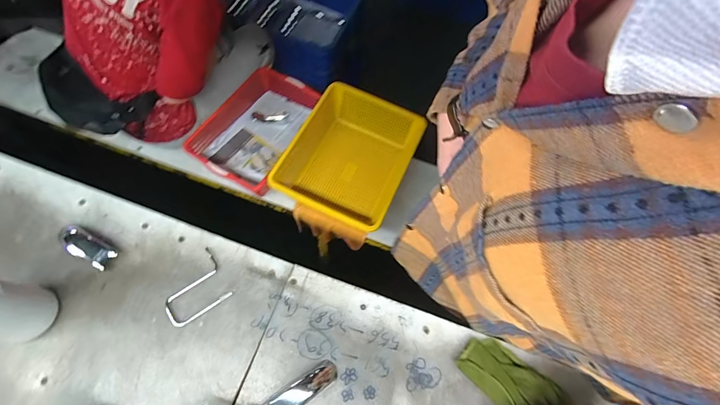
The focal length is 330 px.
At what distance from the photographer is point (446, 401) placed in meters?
0.466

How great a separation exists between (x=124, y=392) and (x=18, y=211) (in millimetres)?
345

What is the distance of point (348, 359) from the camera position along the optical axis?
479mm

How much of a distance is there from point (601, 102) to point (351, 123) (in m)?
0.925

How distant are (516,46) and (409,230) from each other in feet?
1.090

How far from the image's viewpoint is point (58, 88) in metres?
0.805

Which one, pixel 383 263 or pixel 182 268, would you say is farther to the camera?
pixel 383 263

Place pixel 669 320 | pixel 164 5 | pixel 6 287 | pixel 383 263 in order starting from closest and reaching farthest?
1. pixel 669 320
2. pixel 6 287
3. pixel 164 5
4. pixel 383 263

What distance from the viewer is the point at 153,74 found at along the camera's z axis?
790mm

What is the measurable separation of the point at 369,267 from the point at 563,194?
4.733 ft

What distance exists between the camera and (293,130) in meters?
1.061

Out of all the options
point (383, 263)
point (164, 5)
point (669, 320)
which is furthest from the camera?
point (383, 263)

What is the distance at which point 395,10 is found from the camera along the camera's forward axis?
5.847 feet

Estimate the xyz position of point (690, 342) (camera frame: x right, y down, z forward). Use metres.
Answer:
(0.133, 0.056, 0.135)

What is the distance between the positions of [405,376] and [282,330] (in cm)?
19.0

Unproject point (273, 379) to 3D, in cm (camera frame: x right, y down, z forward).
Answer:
(-12.2, 24.9, 46.4)

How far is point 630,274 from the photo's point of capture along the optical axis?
15.8 centimetres

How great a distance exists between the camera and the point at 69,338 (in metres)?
0.461

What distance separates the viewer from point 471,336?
0.504 metres

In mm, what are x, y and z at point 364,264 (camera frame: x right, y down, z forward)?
(21, 301, 1610)

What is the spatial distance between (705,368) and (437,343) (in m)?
0.396

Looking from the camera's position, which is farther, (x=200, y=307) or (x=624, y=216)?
(x=200, y=307)
